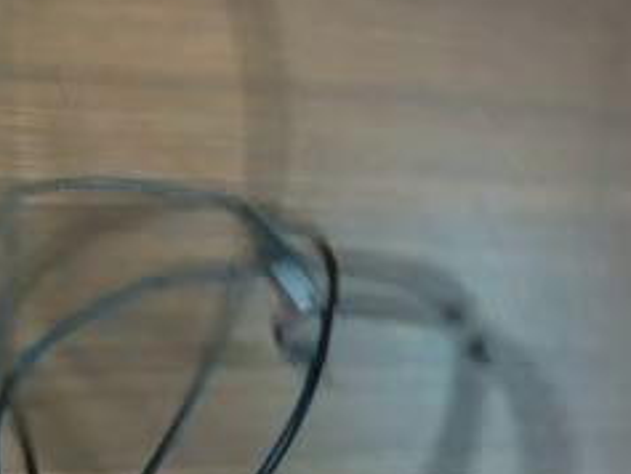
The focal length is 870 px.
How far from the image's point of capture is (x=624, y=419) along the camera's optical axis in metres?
0.523

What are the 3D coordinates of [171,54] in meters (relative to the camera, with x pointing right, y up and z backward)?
(-0.066, 0.083, -0.398)

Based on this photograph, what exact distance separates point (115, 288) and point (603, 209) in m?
0.276

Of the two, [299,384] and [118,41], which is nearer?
[118,41]

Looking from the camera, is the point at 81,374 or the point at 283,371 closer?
the point at 81,374

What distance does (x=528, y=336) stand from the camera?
49.1 centimetres

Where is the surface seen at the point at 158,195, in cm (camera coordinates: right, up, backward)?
(-7.3, 1.9, -39.5)

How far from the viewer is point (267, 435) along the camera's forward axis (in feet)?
1.380

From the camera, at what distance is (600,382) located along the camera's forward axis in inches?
20.25

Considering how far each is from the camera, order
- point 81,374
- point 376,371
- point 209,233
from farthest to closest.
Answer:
point 376,371 → point 209,233 → point 81,374

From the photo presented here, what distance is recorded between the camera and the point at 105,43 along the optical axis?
0.384m

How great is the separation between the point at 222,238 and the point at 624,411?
0.263 m

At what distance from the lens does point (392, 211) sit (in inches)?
17.79

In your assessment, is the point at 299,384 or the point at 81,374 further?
the point at 299,384

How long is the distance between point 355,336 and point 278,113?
0.383ft

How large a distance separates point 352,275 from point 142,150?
0.123 m

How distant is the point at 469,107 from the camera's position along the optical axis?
1.548ft

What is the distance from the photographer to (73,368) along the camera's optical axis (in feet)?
1.233

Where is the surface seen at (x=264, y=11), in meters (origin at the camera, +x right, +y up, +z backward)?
(-0.026, 0.104, -0.419)

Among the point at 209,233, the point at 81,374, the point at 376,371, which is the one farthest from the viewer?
the point at 376,371

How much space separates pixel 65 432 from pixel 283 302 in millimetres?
122

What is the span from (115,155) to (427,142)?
162mm

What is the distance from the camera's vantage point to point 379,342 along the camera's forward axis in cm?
44.9
